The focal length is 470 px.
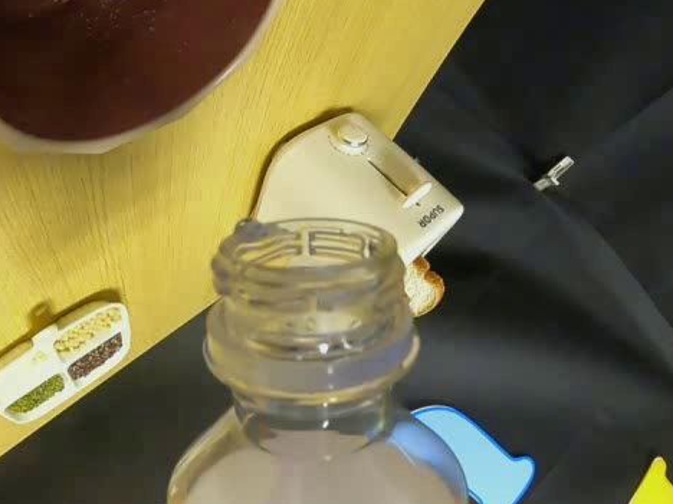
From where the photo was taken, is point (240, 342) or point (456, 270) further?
point (456, 270)

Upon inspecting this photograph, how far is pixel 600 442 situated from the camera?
2.627 feet

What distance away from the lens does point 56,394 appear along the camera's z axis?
1.204ft

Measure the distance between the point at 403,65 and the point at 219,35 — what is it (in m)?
0.43

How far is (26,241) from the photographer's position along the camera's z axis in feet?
0.80

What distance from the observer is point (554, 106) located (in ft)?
3.01

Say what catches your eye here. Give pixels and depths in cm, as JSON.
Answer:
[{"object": "bottle", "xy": [317, 454], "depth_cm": 7.9}, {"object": "white toaster", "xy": [360, 181], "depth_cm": 40.5}, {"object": "pale cup", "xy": [107, 2], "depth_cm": 12.9}]

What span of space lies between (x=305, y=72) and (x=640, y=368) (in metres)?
1.05

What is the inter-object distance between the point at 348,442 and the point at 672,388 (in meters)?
1.26

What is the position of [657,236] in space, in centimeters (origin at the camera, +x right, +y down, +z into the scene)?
(76.2, -6.6, 93.6)

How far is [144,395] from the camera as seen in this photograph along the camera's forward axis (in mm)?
596

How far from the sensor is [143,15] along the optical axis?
0.13 m

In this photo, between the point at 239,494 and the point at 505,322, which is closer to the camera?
the point at 239,494

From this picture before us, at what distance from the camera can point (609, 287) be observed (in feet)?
3.27

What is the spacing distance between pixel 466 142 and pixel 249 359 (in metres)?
1.05

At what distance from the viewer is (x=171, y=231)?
40.1 cm

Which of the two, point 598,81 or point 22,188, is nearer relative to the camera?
point 22,188

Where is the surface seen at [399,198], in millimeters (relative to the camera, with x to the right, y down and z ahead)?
(54, -54, 406)
